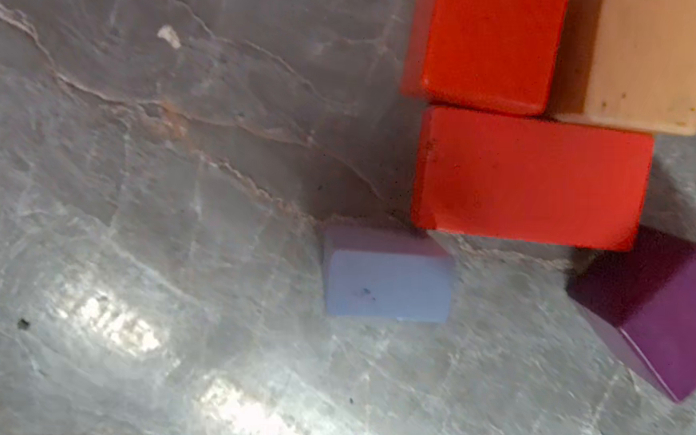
What is the depth value of the spot at pixel (544, 411) in mm? -> Approximately 161mm.
I need the actual distance from the spot at pixel (363, 121) to the pale blue cube at (391, 285), not the on-screen one. In mm, please. -> Approximately 45mm.
Hey, which is nearer the camera, the red brick at (530, 179) or the spot at pixel (642, 394)? -> The red brick at (530, 179).
Can you see whether the purple block at (662, 310) or the spot at pixel (516, 348) is farther from the camera? -> The spot at pixel (516, 348).
Please compare the pale blue cube at (391, 285) and the spot at pixel (363, 121) and say which is nearer to the camera. -> The pale blue cube at (391, 285).
i need the depth for the spot at pixel (329, 94)
In mm, please. -> Approximately 142mm.
How far does the camera sit from the spot at pixel (238, 245) in mm? -> Approximately 147mm.
What's the camera depth reading for the spot at pixel (565, 187) in mm? -> Approximately 134mm.
